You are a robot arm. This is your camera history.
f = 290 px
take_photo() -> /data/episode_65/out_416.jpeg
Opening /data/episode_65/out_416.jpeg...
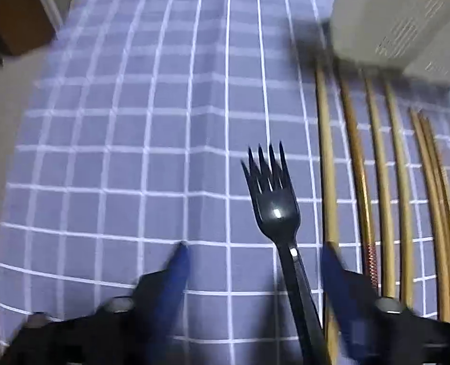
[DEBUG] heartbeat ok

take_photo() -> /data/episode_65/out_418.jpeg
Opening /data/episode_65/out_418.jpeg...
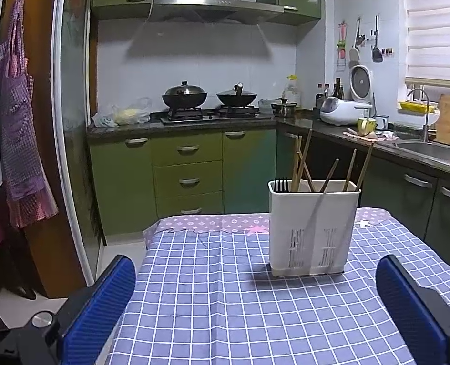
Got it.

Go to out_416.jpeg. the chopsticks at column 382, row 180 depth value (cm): 18
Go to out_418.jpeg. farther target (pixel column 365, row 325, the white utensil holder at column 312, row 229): white utensil holder at column 312, row 229
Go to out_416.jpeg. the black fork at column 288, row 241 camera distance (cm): 16
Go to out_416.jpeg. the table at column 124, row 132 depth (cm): 18
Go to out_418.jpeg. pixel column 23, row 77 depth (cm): 97
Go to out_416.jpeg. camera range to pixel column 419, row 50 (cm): 18
